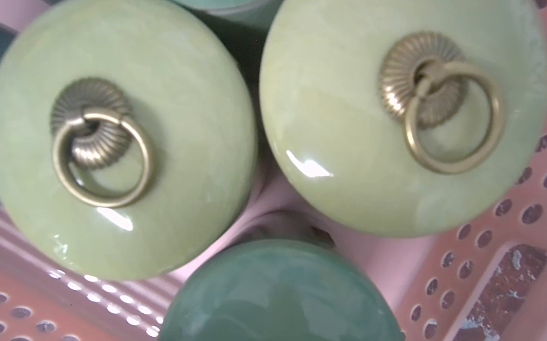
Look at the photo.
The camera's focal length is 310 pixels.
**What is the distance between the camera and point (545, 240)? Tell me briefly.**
Roughly 10.6 cm.

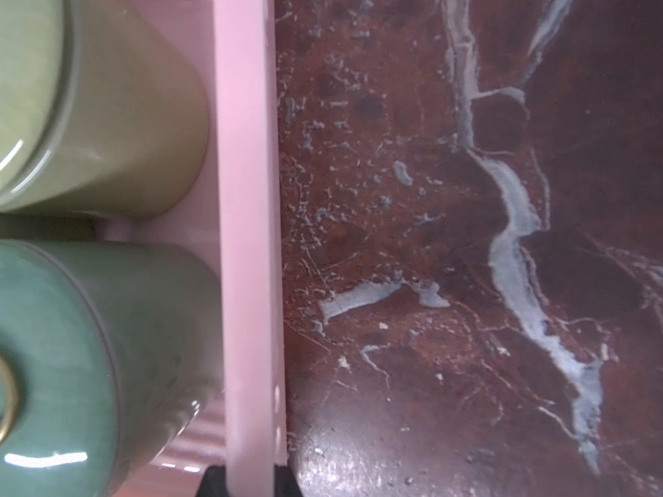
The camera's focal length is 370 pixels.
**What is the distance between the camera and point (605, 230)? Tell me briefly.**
Roughly 15.5 cm.

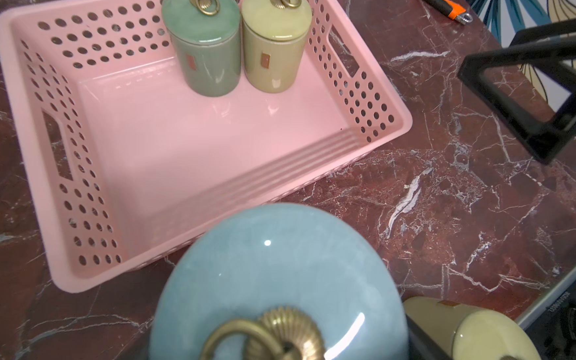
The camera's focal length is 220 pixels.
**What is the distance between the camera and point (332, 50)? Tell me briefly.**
Roughly 30.1 cm.

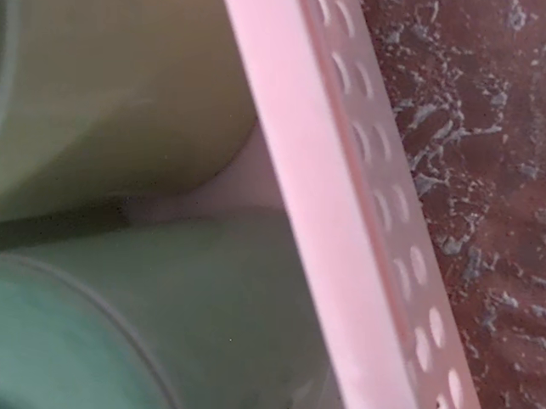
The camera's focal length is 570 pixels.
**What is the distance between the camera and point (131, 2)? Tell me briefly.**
Roughly 12.7 cm.

